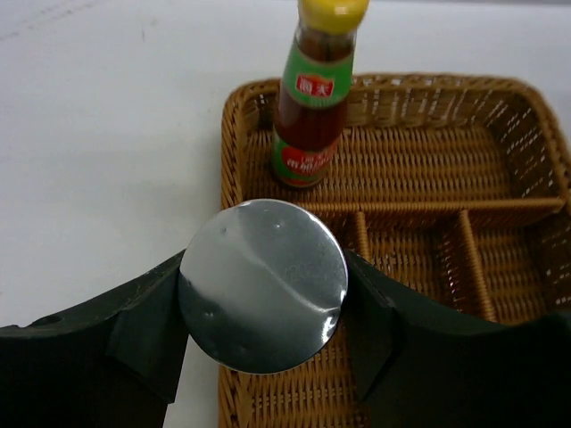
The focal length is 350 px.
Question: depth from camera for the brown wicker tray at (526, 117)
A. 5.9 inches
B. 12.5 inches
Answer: B

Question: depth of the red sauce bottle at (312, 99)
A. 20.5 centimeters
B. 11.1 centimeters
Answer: A

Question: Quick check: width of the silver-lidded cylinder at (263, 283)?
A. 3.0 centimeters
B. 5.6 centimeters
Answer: B

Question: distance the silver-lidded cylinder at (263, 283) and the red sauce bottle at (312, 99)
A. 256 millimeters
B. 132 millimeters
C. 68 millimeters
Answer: B

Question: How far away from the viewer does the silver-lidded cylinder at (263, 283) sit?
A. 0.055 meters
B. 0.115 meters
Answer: B

